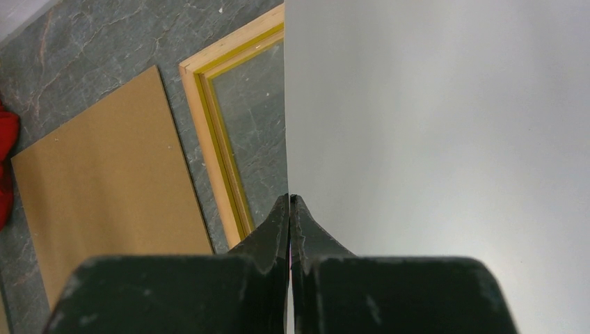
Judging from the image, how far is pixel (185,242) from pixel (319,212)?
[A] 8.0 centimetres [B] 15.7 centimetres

[B] 15.7 centimetres

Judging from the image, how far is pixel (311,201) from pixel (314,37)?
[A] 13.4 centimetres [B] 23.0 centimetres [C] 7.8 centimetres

[A] 13.4 centimetres

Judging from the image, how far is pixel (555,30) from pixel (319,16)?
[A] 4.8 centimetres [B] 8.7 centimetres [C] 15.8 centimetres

[C] 15.8 centimetres

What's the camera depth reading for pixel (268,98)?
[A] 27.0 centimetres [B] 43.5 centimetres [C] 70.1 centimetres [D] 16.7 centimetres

[A] 27.0 centimetres

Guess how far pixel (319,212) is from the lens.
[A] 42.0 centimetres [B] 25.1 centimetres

[B] 25.1 centimetres

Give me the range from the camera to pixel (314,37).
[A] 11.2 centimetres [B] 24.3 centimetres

[B] 24.3 centimetres

